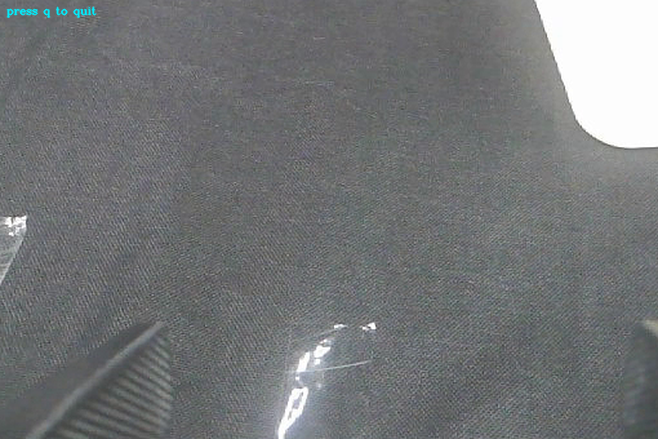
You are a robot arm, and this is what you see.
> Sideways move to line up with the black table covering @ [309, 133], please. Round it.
left by 5cm
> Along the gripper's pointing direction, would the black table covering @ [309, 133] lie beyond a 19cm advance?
yep
